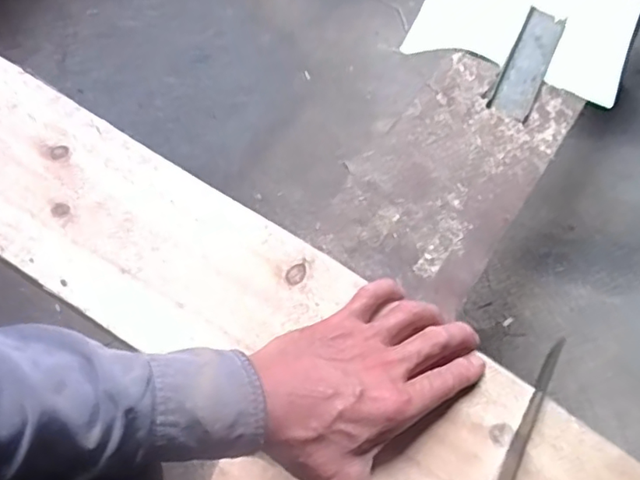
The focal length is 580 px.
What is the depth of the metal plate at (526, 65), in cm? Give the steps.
Endpoints: (551, 15), (504, 117)
Real size ≈ 10.6 cm
Size in pixels = √((551 − 504)² + (117 − 15)²) = 112 px
Distance from the camera = focal length × real size / size in pixels = 580 × 10.6 / 112 = 54.9 cm
